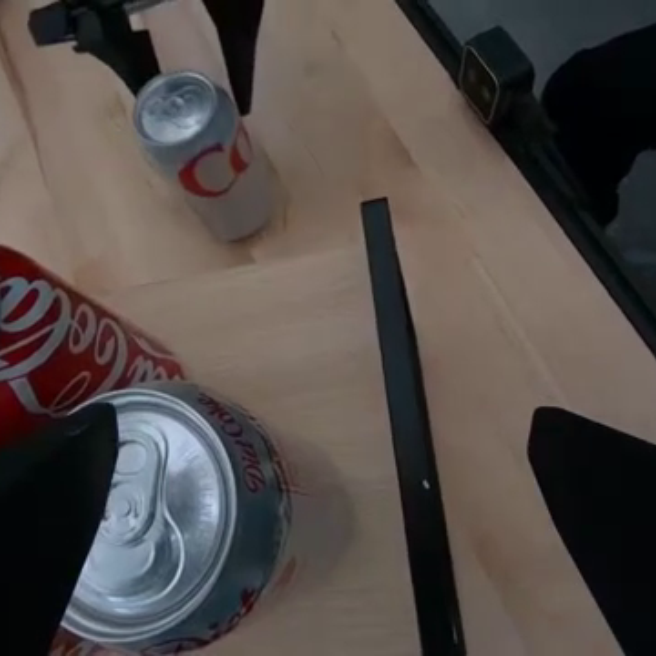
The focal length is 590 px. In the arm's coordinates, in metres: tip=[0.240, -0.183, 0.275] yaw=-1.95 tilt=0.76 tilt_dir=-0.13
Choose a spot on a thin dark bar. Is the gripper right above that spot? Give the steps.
Thin dark bar: pixel (423, 512)
Spot straight below the gripper: (384, 506)
Error right in the picture: about 0.015 m
Error up in the picture: about -0.006 m
Picture right, in the arm's axes = (cos(yaw), sin(yaw)) = (cos(-1.95), sin(-1.95)) = (-0.370, -0.929)
Picture up, in the arm's axes = (-sin(yaw), cos(yaw)) = (0.929, -0.370)
Move = error right * picture right + error up * picture up = 0.015 * (-0.370, -0.929) + (-0.006) * (0.929, -0.370) = (-0.011, -0.012) m
Target = tip + move = (0.240, -0.183) + (-0.011, -0.012) = (0.229, -0.195) m
Length of the move = sqrt((-0.011)^2 + (-0.012)^2) = 0.016 m
Lined up (within 0.02 m)? 0.016 < 0.02, so yes
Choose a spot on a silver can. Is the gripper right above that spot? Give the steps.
Silver can: pixel (201, 148)
Spot straight below the gripper: (384, 506)
Error right in the picture: about -0.080 m
Error up in the picture: about 0.182 m
Picture right, in the arm's axes = (cos(yaw), sin(yaw)) = (cos(-1.95), sin(-1.95)) = (-0.370, -0.929)
Picture up, in the arm's axes = (-sin(yaw), cos(yaw)) = (0.929, -0.370)
Move = error right * picture right + error up * picture up = -0.080 * (-0.370, -0.929) + 0.182 * (0.929, -0.370) = (0.199, 0.007) m
Target = tip + move = (0.240, -0.183) + (0.199, 0.007) = (0.439, -0.176) m
Length of the move = sqrt(0.199^2 + 0.007^2) = 0.199 m
Lined up (within 0.02 m)? 0.199 >= 0.02, so no
